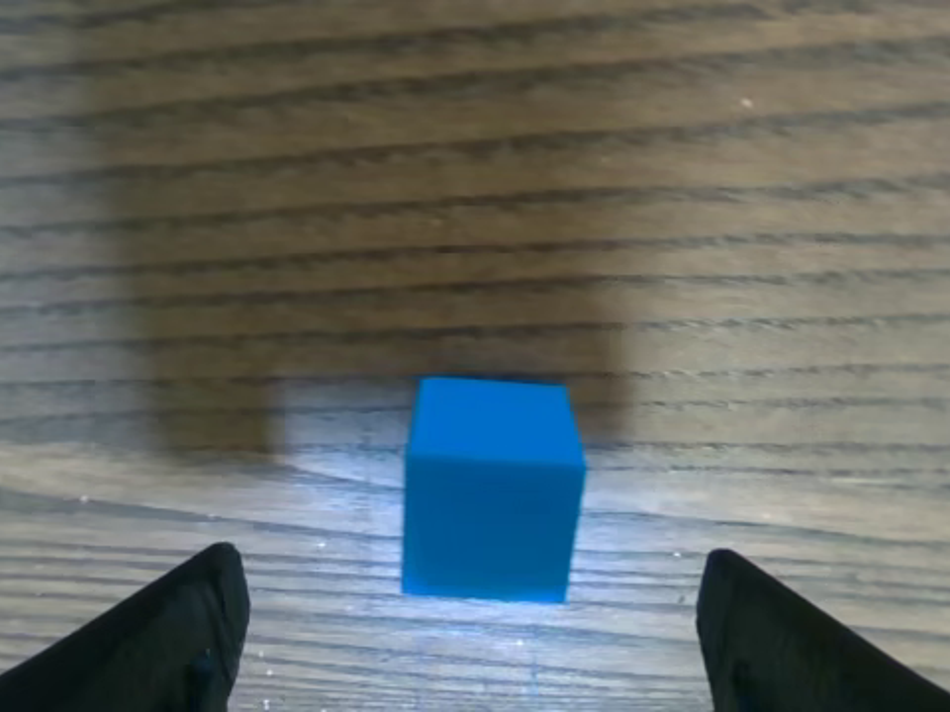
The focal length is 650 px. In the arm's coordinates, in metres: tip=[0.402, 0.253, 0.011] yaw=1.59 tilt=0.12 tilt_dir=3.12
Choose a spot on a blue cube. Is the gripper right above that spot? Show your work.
Blue cube: pixel (491, 517)
Going straight down, the gripper lands at: (474, 561)
Gap right in the picture: about 0.003 m
Gap up in the picture: about 0.011 m
Picture right, in the arm's axes = (cos(yaw), sin(yaw)) = (cos(1.59), sin(1.59)) = (-0.019, 1.000)
Picture up, in the arm's axes = (-sin(yaw), cos(yaw)) = (-1.000, -0.019)
Move = gap right * picture right + gap up * picture up = 0.003 * (-0.019, 1.000) + 0.011 * (-1.000, -0.019) = (-0.011, 0.003) m
Goal = tip + move = (0.402, 0.253) + (-0.011, 0.003) = (0.391, 0.256) m
Length of the move = sqrt((-0.011)^2 + 0.003^2) = 0.011 m
Lined up (within 0.02 m)? 0.011 < 0.02, so yes
